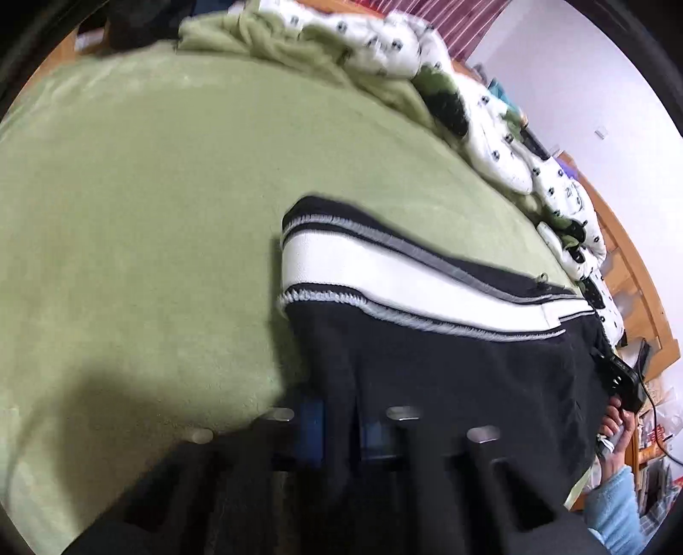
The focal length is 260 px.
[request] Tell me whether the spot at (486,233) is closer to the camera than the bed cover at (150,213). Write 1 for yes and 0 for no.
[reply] 0
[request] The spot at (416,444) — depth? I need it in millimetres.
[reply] 64 millimetres from the camera.
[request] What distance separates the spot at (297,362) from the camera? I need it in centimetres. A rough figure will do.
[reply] The spot at (297,362) sits about 12 centimetres away.
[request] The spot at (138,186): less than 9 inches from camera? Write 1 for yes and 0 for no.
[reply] 1
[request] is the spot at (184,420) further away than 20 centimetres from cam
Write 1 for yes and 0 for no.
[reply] 0
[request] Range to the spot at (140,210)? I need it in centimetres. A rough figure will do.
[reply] Depth: 12 centimetres.
